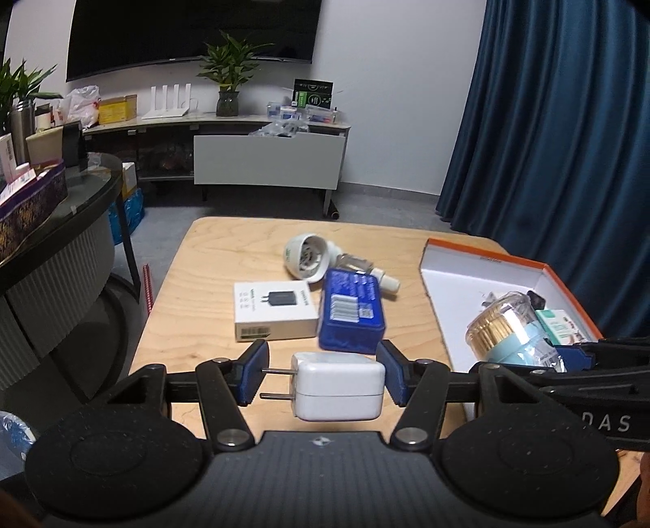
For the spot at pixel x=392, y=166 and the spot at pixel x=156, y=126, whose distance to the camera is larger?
Depth comparison of the spot at pixel x=392, y=166 and the spot at pixel x=156, y=126: the farther is the spot at pixel x=392, y=166.
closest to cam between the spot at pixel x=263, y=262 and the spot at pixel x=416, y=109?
Checking the spot at pixel x=263, y=262 against the spot at pixel x=416, y=109, the one with less depth is the spot at pixel x=263, y=262.
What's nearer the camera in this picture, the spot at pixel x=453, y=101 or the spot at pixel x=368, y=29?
Depth-wise, of the spot at pixel x=453, y=101 and the spot at pixel x=368, y=29, the nearer is the spot at pixel x=368, y=29.
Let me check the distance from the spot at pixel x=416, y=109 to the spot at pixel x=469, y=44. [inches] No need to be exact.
The spot at pixel x=416, y=109 and the spot at pixel x=469, y=44 sit about 21 inches from each other.
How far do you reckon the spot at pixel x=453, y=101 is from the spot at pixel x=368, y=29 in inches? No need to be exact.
The segment joining the spot at pixel x=453, y=101 and the spot at pixel x=368, y=29 has a length of 24 inches.
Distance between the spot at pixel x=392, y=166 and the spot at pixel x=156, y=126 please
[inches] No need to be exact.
The vector from the spot at pixel x=392, y=166 to the spot at pixel x=156, y=126 has a length of 49 inches.
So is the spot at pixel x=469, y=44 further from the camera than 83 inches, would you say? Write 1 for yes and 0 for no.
0
